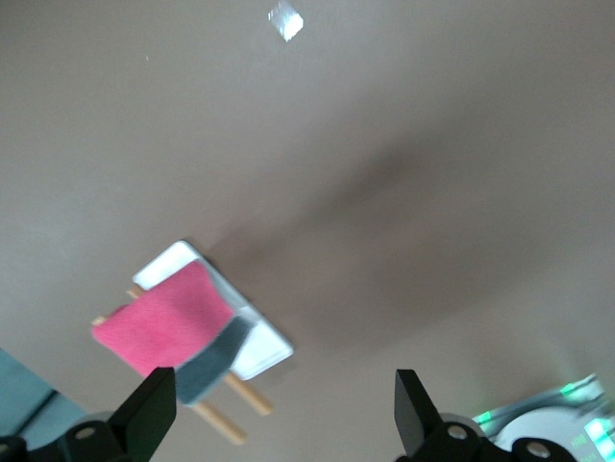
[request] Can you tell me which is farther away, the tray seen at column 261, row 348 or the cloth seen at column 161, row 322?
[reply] the tray
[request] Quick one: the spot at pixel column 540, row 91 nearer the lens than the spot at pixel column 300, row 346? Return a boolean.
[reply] true
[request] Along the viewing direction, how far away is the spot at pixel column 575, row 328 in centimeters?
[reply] approximately 52.8 centimetres
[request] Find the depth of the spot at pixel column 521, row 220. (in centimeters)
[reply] approximately 46.6 centimetres
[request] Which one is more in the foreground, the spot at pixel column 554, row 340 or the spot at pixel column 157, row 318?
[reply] the spot at pixel column 157, row 318
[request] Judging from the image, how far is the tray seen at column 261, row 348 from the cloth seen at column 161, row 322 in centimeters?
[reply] approximately 19.3 centimetres
